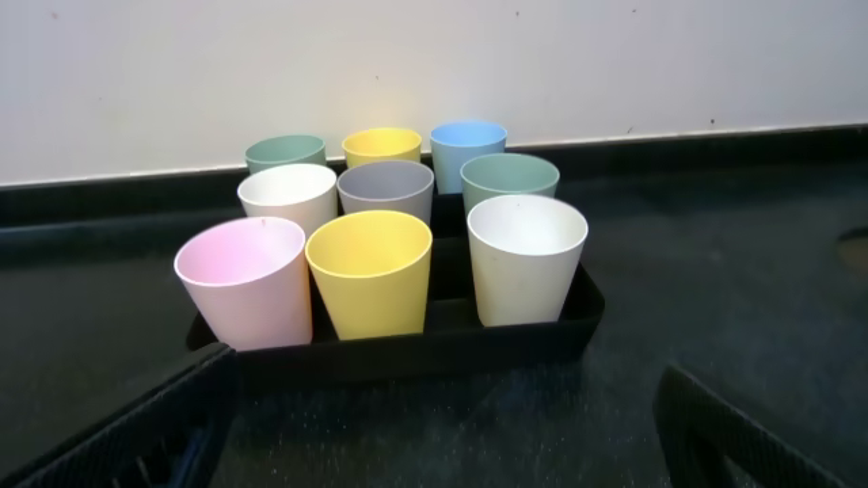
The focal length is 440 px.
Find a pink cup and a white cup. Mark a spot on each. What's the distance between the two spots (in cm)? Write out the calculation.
Pink cup: at (247, 283), depth: about 23.0 cm
White cup: at (525, 258), depth: about 24.2 cm
Offset in the image plane: about 14.9 cm
Depth offset = 24.2 - 23.0 = 1.2 cm
Straight-line distance = sqrt(offset in the image plane^2 + depth offset^2) = sqrt(14.9^2 + 1.2^2) = 14.9 cm
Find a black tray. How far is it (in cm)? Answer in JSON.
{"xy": [407, 355], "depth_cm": 26.8}
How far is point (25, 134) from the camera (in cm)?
43.5
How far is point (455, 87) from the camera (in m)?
0.448
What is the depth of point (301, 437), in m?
0.249
